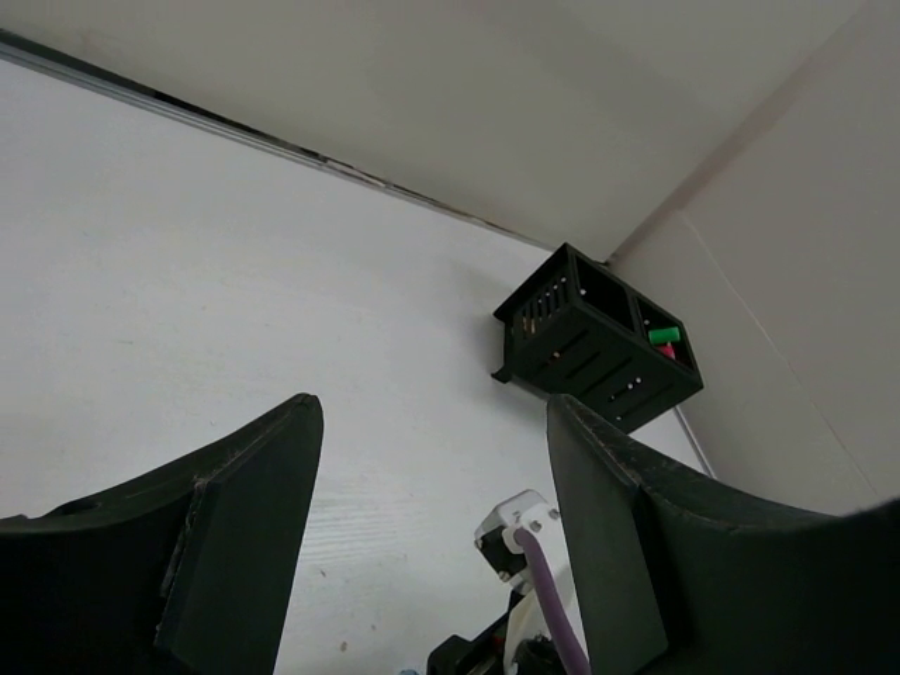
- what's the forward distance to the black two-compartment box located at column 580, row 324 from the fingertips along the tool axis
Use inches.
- ~10.5 inches.
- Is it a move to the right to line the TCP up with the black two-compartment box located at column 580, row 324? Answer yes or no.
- Yes.
